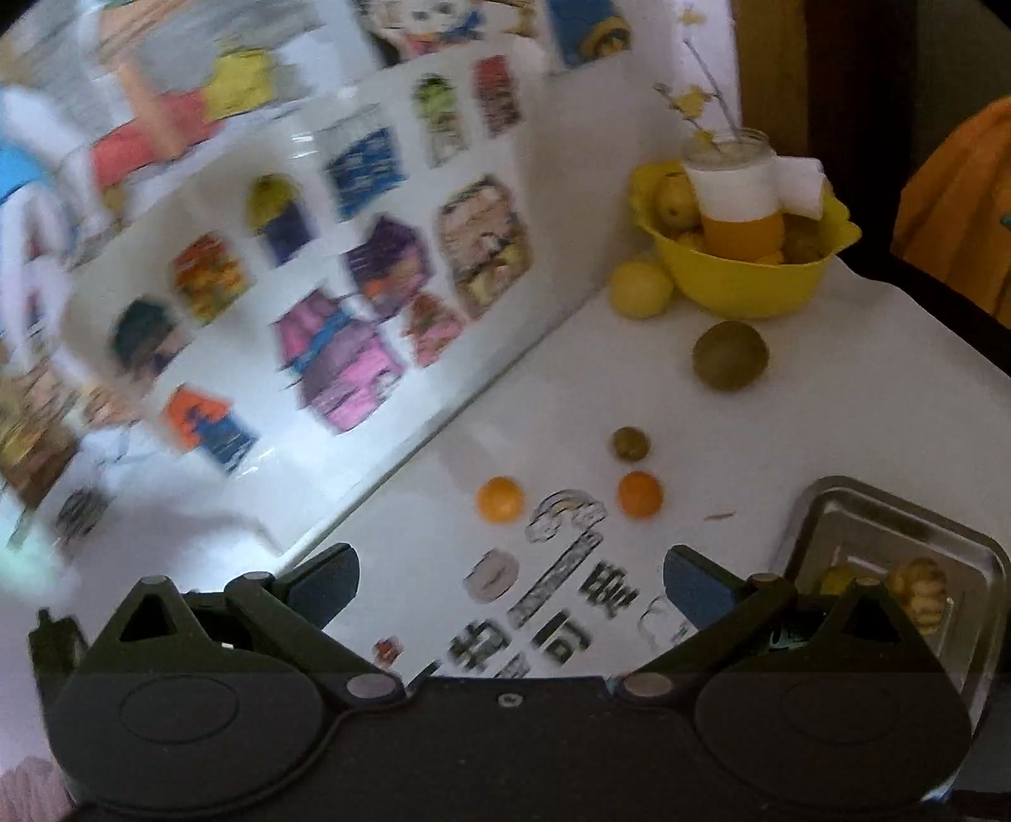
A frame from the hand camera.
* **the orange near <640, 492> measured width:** 0.033 m
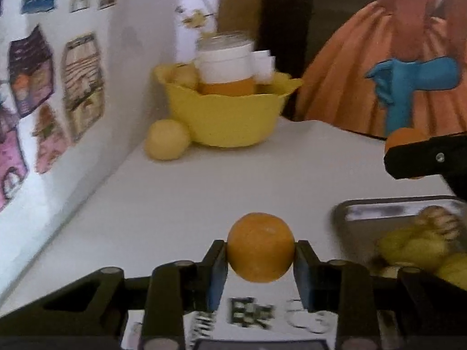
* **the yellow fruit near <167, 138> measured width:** 0.060 m
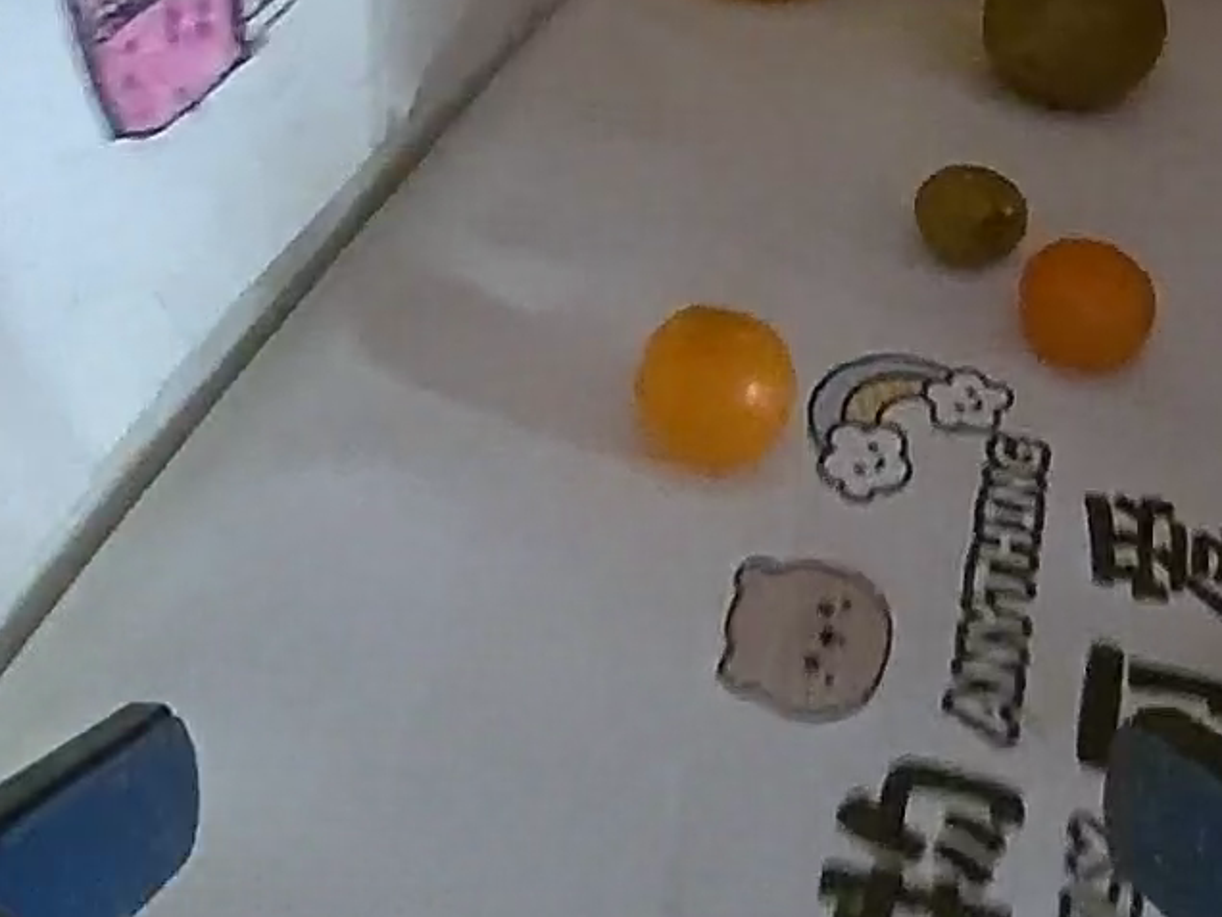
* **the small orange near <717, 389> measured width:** 0.032 m
